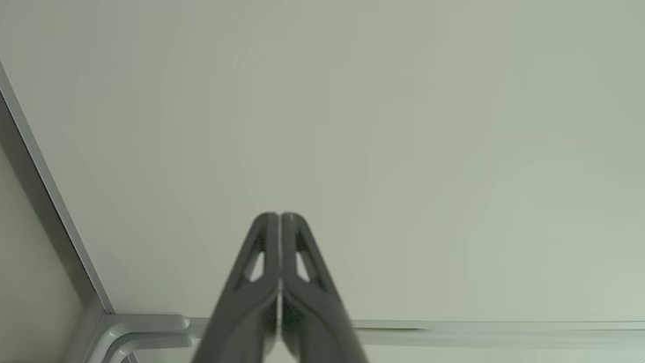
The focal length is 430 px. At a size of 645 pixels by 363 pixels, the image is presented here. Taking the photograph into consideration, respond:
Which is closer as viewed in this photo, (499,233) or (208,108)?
(208,108)

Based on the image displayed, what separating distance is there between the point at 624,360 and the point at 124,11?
1.046 meters

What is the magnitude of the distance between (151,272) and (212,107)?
1.193 ft

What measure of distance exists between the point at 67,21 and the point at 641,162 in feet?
2.513

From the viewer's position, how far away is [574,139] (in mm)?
597

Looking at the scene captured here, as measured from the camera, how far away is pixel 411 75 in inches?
21.77

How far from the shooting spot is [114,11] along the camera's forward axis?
503 millimetres

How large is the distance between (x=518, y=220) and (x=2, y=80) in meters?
0.771

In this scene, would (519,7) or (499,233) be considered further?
(499,233)

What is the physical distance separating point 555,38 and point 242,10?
358mm

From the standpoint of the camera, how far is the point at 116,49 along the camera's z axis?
529 mm

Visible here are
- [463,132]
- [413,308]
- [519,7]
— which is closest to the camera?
[519,7]

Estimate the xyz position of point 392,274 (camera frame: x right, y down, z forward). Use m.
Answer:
(0.121, 0.160, 0.753)

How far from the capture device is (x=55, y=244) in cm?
76.6

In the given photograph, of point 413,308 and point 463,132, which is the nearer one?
point 463,132

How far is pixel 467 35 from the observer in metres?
0.524

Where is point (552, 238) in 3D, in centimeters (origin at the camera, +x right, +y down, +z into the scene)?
(34.9, 8.7, 69.2)

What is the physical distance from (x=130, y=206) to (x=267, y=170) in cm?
24.1

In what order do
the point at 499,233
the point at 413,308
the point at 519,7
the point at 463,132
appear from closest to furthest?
1. the point at 519,7
2. the point at 463,132
3. the point at 499,233
4. the point at 413,308

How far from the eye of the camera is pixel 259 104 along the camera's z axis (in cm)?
57.7

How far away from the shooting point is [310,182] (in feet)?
2.128

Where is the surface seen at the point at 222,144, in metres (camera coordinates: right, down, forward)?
(-0.143, -0.055, 0.611)

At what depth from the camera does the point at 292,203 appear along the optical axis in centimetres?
66.7
